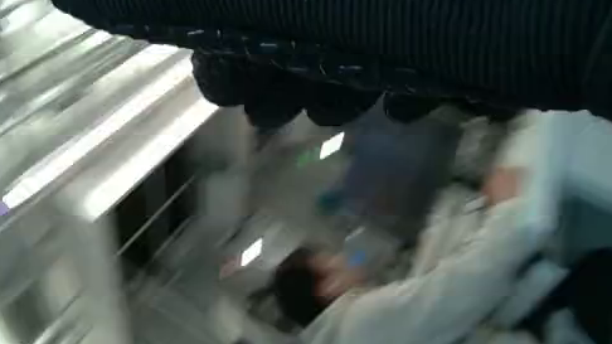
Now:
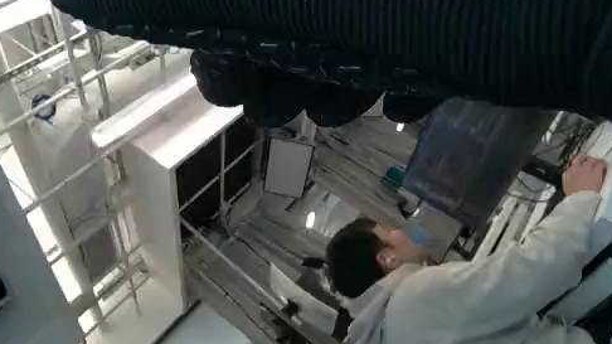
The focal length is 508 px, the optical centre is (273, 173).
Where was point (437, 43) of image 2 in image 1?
on the gripper
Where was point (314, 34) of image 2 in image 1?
on the gripper
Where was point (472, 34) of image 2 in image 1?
on the gripper
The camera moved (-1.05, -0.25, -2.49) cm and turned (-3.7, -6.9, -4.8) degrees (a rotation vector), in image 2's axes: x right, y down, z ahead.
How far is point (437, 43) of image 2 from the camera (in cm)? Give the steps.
In image 1: it moves with the camera, so can't triangulate
Depth by eye ≈ 6.6 cm
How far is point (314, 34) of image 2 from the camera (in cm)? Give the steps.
In image 1: it moves with the camera, so can't triangulate
Depth by eye ≈ 7.3 cm
